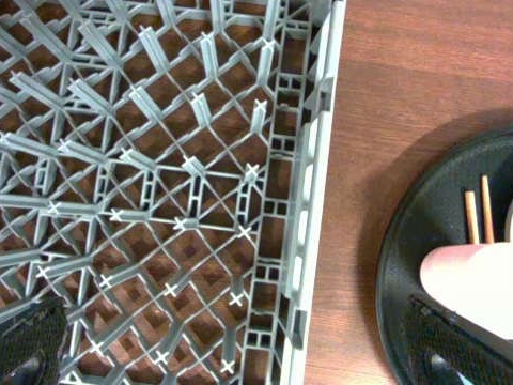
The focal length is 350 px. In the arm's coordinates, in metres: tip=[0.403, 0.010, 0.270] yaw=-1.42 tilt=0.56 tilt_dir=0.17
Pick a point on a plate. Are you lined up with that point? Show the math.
Plate: at (508, 153)
Spot straight below the gripper: (239, 251)
Gap right in the image ≈ 0.291 m
Gap up in the image ≈ 0.107 m
Image right, in the arm's axes = (cos(yaw), sin(yaw)) = (cos(-1.42), sin(-1.42)) = (0.150, -0.989)
Image up, in the arm's axes = (-sin(yaw), cos(yaw)) = (0.989, 0.150)
Move = gap right × image right + gap up × image up = 0.291 × (0.150, -0.989) + 0.107 × (0.989, 0.150) = (0.149, -0.272) m
New position = tip + move = (0.403, 0.010) + (0.149, -0.272) = (0.552, -0.262) m
Length of the move = √(0.149² + (-0.272)²) = 0.310 m
Lined up (within 0.02 m)? 0.310 ≥ 0.02, so no
